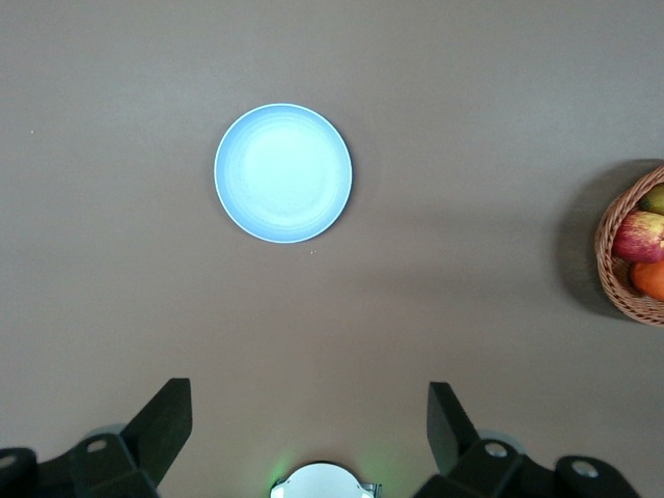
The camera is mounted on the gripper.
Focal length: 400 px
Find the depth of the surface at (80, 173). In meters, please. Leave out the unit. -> 0.607
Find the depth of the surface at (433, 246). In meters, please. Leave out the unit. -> 0.624
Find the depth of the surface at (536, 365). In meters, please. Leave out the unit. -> 0.669
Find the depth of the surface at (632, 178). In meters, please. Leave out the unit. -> 0.595
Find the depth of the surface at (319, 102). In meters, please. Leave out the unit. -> 0.577
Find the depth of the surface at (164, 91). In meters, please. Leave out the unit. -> 0.577
